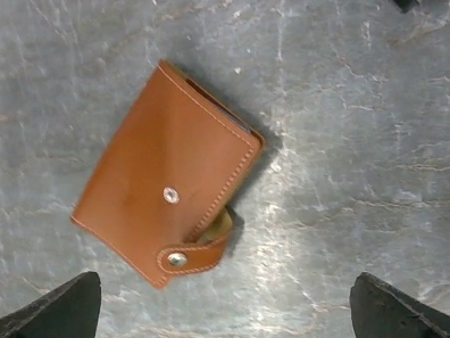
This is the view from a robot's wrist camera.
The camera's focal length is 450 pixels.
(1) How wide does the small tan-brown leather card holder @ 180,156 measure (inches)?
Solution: 3.2
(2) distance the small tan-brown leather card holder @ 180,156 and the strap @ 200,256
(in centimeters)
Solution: 5.3
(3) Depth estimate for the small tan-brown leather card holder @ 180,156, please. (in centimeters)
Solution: 23.2
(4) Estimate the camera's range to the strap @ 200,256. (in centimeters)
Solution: 23.2
